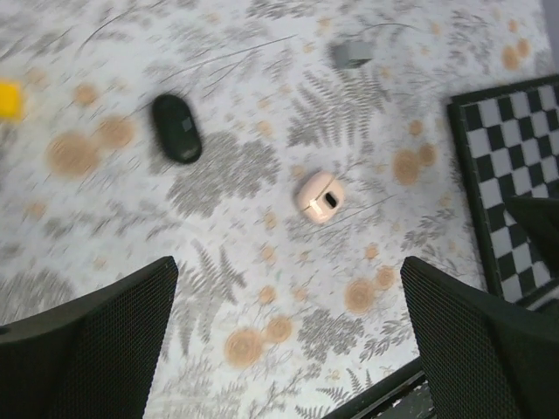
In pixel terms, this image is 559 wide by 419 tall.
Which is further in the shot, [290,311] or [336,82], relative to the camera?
[336,82]

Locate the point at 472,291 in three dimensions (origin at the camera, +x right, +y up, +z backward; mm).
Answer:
(55, -23, -102)

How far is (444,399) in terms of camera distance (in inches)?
4.22

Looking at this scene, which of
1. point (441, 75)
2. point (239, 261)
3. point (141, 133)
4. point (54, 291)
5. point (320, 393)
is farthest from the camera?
point (441, 75)

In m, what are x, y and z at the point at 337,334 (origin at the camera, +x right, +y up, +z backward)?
(0.067, -0.143, -0.422)

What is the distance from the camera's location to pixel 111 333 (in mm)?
97

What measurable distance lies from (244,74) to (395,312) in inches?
12.91

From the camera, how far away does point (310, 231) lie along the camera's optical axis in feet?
1.36

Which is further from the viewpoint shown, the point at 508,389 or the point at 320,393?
the point at 320,393

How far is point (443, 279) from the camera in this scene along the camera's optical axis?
113mm

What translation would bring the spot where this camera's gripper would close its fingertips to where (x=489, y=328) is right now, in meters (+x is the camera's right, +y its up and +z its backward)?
(0.043, -0.007, 0.066)

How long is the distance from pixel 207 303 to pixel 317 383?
15.7 cm

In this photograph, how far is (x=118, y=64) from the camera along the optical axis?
1.132 ft

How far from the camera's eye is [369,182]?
0.45 m

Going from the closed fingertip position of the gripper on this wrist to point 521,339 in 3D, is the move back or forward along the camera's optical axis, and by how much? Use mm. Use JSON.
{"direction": "back", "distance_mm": 78}

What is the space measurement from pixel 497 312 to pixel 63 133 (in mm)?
347

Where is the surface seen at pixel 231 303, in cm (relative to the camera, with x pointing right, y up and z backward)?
(-4.8, -9.4, -37.6)

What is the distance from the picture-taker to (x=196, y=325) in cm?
36.2

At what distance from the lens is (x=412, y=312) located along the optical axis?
0.14 metres

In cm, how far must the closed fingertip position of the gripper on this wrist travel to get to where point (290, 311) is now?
26.7

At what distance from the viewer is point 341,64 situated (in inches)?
16.94

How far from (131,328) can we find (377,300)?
382 mm

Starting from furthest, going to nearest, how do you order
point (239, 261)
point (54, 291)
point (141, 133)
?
point (239, 261)
point (141, 133)
point (54, 291)

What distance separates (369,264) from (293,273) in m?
0.10

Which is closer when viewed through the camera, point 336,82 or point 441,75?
point 336,82

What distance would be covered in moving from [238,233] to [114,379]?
0.28 metres

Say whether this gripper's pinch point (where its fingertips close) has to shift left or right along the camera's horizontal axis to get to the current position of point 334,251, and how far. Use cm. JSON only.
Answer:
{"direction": "right", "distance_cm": 5.9}
